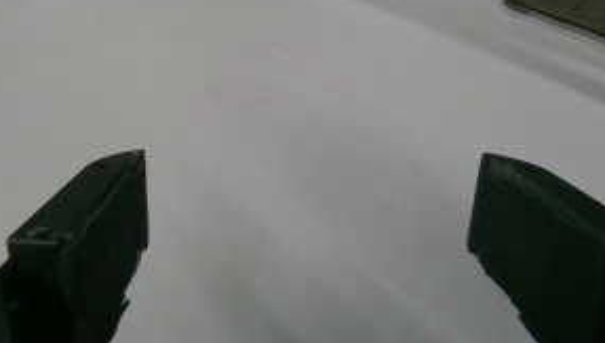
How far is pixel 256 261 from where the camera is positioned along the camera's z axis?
139 millimetres

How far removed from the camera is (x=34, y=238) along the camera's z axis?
6.0 cm

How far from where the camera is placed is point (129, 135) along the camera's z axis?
0.175 metres

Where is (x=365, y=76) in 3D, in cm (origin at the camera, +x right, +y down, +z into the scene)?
(2.4, -3.8, 18.1)

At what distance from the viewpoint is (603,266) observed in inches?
2.67

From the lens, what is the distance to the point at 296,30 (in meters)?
0.203

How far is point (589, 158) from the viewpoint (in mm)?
151

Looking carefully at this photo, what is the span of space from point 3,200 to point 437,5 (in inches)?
7.66

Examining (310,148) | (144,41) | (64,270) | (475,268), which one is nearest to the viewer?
(64,270)

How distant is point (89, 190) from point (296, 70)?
0.126 m

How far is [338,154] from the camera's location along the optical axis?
6.30 inches

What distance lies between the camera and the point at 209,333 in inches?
5.03

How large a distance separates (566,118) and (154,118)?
0.149 metres

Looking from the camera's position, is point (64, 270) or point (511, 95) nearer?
point (64, 270)

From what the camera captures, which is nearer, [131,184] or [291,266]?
[131,184]

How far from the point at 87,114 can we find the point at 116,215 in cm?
12.6

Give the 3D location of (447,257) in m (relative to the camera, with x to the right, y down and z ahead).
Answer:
(0.041, 0.024, 0.135)

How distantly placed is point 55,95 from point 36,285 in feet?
0.519

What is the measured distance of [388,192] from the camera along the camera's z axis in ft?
0.491

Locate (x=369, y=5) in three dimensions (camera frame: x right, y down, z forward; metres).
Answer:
(0.030, -0.076, 0.209)

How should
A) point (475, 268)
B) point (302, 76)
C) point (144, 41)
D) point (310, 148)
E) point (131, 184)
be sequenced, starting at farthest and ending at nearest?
point (144, 41) > point (302, 76) > point (310, 148) > point (475, 268) > point (131, 184)

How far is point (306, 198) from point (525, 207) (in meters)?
0.077

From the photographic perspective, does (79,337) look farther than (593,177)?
No
